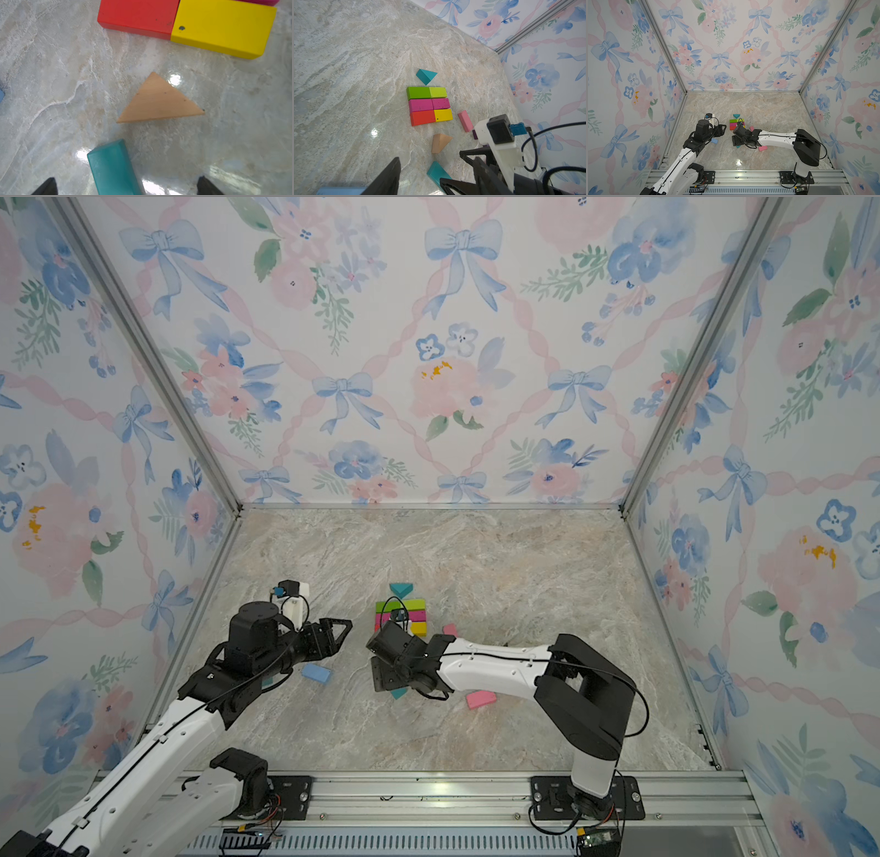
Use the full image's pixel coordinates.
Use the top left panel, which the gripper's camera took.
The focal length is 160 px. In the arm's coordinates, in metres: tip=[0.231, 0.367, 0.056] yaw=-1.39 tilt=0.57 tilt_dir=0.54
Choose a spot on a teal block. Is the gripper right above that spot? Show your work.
Teal block: at (117, 187)
Spot straight below the gripper: (142, 161)
Offset right in the picture ~ -0.016 m
Offset up in the picture ~ -0.015 m
Picture right, in the arm's axes = (cos(yaw), sin(yaw)) = (cos(-1.39), sin(-1.39)) = (0.180, -0.984)
Picture up, in the arm's axes = (-sin(yaw), cos(yaw)) = (0.984, 0.180)
Move = offset right * picture right + offset up * picture up = -0.016 * (0.180, -0.984) + (-0.015) * (0.984, 0.180) = (-0.018, 0.013) m
New position = tip + move = (0.231, 0.367) + (-0.018, 0.013) = (0.213, 0.380) m
Distance to move = sqrt((-0.018)**2 + 0.013**2) = 0.022 m
Lined up (within 0.02 m)? 0.022 >= 0.02, so no
